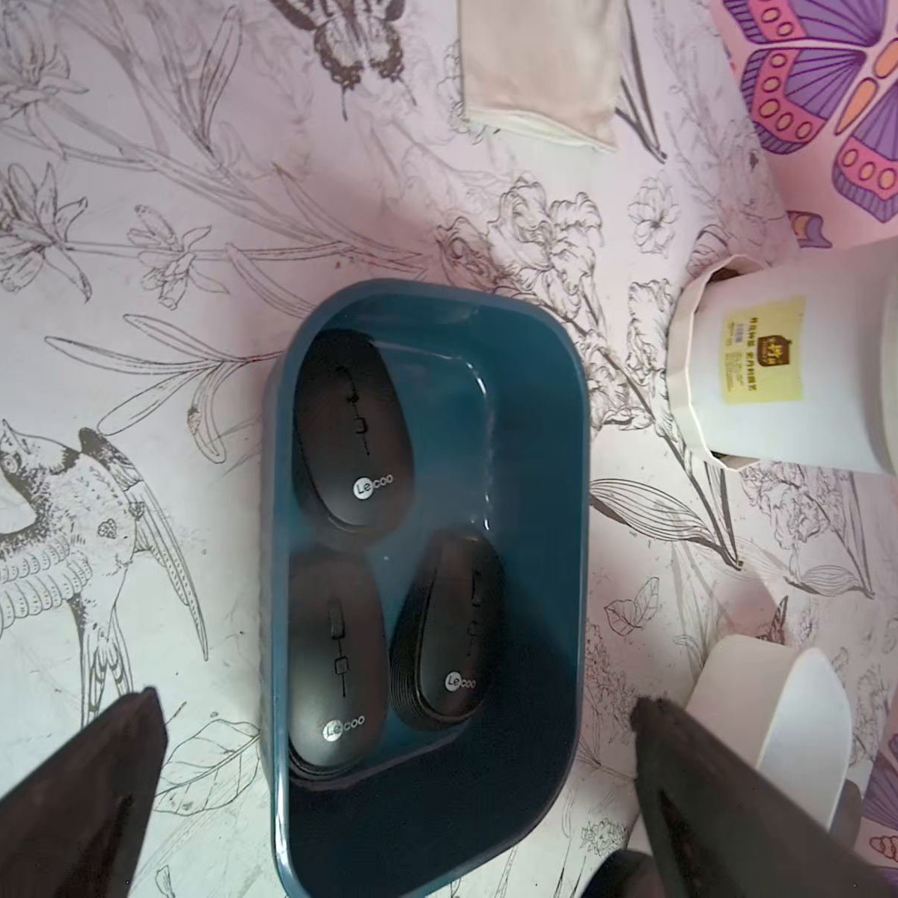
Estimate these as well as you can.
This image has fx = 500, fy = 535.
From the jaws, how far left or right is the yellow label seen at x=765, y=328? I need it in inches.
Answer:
9.7 in right
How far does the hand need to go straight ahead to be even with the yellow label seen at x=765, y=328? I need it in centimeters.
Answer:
27.2 cm
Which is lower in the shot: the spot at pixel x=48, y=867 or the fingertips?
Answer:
The spot at pixel x=48, y=867
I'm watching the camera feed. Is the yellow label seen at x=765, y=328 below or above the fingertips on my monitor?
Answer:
Above
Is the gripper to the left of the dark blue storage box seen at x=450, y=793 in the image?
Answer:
Yes
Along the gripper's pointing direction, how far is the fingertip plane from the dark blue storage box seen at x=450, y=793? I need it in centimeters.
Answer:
9.9 cm
